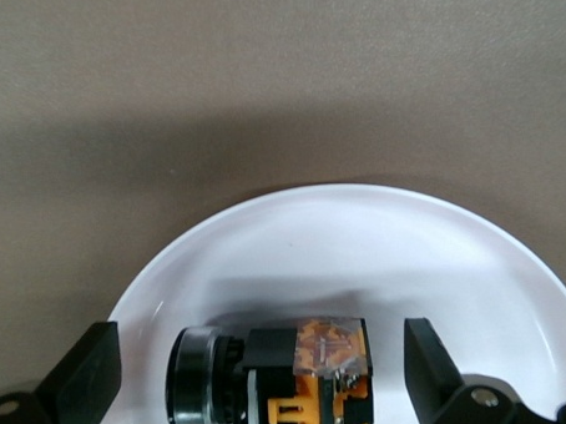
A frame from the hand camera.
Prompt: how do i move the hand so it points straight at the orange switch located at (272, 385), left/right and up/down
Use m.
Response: right by 0.004; down by 0.012

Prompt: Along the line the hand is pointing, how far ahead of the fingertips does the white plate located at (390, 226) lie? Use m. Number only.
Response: 0.009

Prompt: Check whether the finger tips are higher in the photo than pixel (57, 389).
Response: yes

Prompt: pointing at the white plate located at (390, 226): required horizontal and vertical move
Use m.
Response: right by 0.045; up by 0.033

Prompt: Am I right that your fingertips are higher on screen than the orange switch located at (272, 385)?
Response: yes

